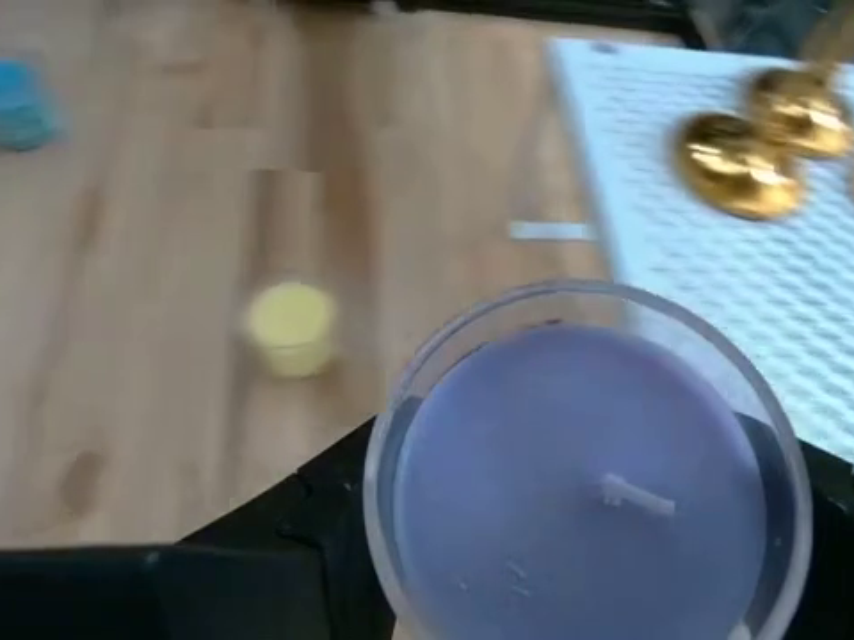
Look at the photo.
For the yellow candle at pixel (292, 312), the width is 0.04 metres.
